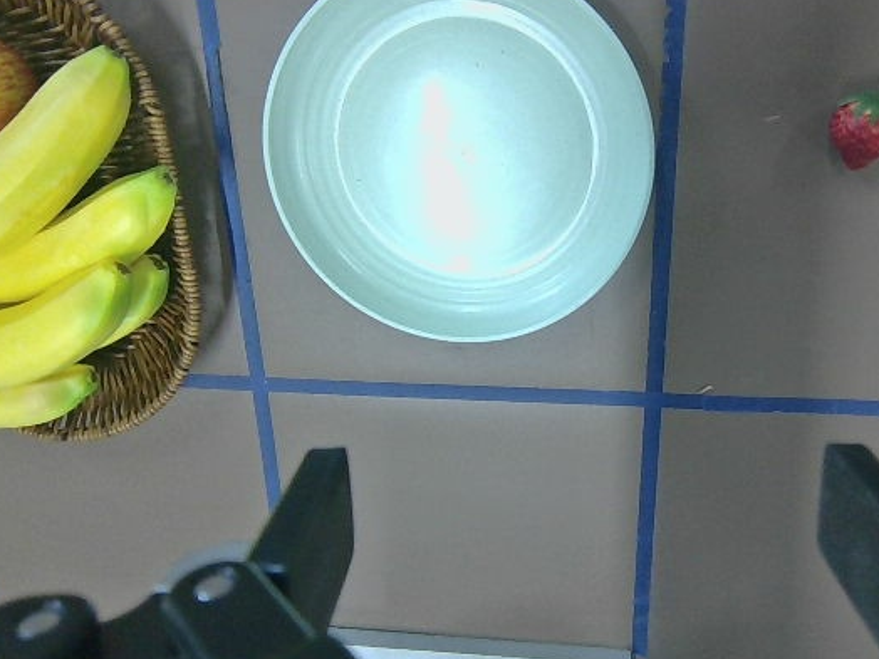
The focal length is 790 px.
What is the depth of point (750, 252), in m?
0.42
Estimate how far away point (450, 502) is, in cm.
49.5
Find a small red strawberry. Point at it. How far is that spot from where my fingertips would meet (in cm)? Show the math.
Where the fingertips would meet: at (584, 461), depth ≈ 15.9 cm
Small red strawberry: at (863, 129), depth ≈ 36.6 cm
Ahead = object depth - fingertip depth = 36.6 - 15.9 = 20.7 cm
Right of the fingertips ≈ 14.5 cm
Down from the fingertips ≈ -10.4 cm
Distance = sqrt(ahead^2 + right^2 + down^2) = sqrt(20.7^2 + 14.5^2 + (-10.4)^2) = 27.3 cm
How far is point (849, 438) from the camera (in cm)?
45.4
